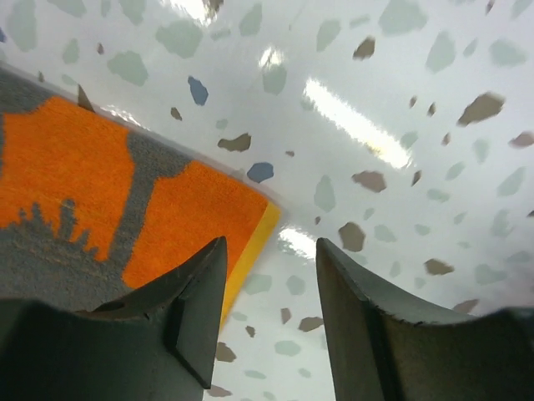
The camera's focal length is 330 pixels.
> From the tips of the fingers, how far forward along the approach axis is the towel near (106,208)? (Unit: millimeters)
42 mm
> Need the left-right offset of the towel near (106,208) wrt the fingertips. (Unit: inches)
4 in to the left
